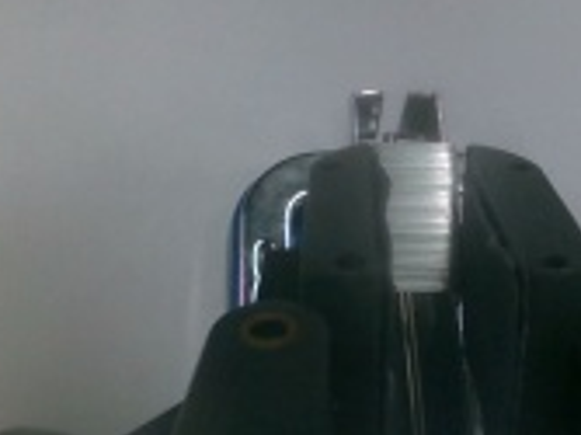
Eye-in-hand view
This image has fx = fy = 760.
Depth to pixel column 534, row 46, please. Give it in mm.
177mm, roughly.
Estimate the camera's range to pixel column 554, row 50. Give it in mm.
The depth is 176mm.
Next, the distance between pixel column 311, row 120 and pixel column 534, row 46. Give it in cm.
~5.8cm
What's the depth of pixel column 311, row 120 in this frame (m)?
It's 0.168m away.
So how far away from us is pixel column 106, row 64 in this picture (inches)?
Close to 7.0in.
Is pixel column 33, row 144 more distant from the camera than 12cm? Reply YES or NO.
YES
